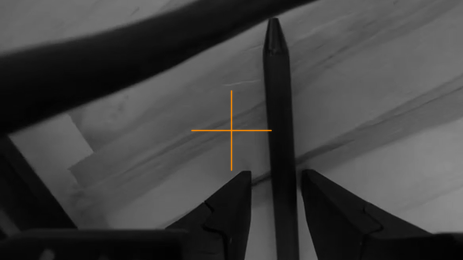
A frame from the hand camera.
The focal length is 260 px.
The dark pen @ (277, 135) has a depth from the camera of 9.9 cm.
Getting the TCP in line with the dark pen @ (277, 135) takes 0.1 cm left and 2.2 cm up.
